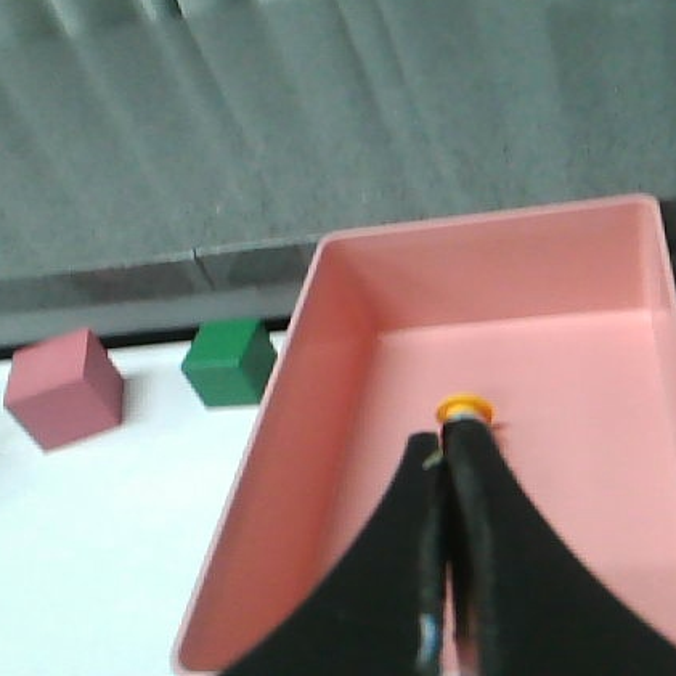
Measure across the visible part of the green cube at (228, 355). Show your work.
Actual size ≈ 6.4 cm
Opposite edges: (228, 320), (228, 405)
Apparent size = 405 - 320 = 85 px
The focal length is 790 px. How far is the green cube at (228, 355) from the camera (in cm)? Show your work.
Distance = focal length · actual size / apparent size = 790 · 6.4 / 85 = 59.5 cm
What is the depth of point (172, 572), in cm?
50.4
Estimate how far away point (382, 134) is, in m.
0.700
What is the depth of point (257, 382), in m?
0.590
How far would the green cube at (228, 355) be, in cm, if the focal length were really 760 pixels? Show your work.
Distance = focal length · actual size / apparent size = 760 · 6.4 / 85 = 57.2 cm
